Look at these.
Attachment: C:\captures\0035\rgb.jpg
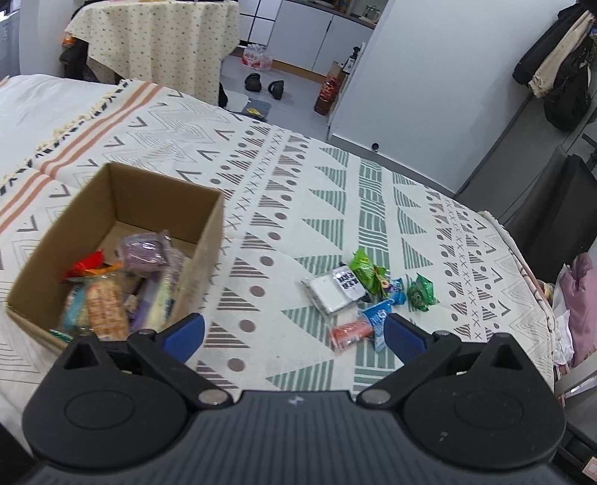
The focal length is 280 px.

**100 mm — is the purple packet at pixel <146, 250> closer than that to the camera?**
No

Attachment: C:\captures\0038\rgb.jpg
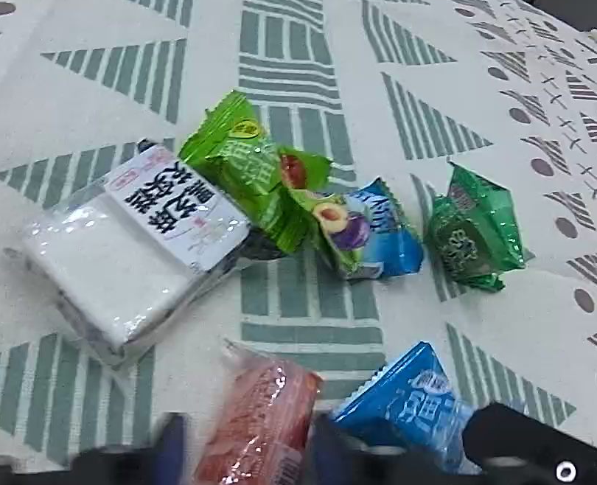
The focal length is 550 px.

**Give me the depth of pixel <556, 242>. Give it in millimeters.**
281

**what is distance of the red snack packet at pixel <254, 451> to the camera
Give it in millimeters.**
135

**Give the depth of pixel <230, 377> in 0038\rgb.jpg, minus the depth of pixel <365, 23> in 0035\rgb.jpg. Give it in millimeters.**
-1646

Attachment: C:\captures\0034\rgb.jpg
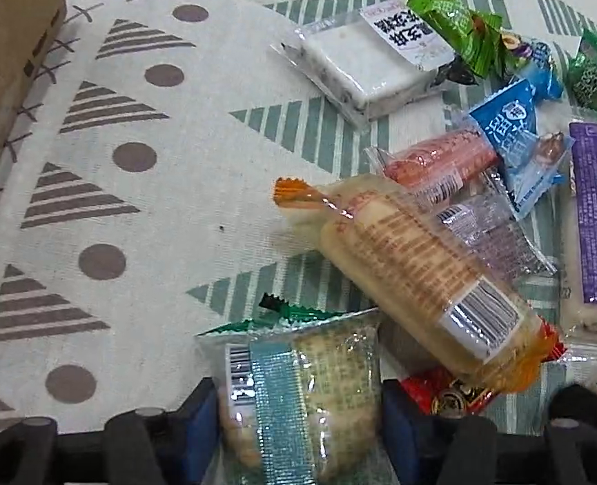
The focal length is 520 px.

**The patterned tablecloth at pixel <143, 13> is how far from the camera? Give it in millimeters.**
239

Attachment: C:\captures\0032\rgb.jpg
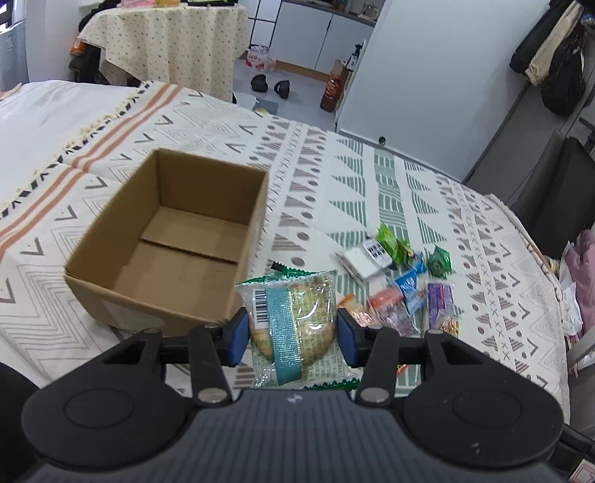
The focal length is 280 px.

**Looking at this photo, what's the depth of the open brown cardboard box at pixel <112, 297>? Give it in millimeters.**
173

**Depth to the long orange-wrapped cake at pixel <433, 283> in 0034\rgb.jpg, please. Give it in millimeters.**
149

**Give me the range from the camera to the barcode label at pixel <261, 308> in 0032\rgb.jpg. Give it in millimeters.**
134

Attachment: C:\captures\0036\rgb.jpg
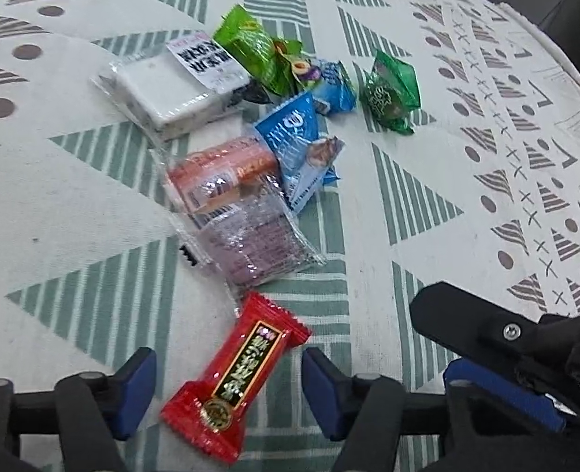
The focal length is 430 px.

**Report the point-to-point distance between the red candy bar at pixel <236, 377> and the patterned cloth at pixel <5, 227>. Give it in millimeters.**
118

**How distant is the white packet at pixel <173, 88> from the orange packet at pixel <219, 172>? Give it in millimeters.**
53

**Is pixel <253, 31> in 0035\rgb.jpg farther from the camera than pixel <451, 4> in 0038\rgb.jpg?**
Yes

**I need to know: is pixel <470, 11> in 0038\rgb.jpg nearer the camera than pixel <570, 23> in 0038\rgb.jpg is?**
Yes

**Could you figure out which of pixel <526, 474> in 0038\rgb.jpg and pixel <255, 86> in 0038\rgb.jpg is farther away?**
pixel <255, 86> in 0038\rgb.jpg

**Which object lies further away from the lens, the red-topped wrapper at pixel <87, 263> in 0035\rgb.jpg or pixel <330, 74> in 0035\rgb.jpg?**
pixel <330, 74> in 0035\rgb.jpg

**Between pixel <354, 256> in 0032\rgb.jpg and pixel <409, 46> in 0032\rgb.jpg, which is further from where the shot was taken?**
pixel <409, 46> in 0032\rgb.jpg

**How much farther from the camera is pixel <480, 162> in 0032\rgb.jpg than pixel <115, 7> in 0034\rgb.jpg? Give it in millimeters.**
1188

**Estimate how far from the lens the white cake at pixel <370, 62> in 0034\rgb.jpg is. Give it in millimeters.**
218

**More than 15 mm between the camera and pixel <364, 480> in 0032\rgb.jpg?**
Yes

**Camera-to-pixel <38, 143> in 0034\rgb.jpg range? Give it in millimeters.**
196

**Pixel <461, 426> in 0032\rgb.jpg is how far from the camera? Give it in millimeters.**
43

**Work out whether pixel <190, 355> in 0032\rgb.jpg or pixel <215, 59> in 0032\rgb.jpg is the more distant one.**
pixel <215, 59> in 0032\rgb.jpg

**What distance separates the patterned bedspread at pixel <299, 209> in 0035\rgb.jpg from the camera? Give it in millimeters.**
441

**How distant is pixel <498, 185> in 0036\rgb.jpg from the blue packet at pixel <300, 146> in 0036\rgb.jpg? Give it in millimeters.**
191

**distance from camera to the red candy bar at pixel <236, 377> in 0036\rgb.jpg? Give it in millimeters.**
159

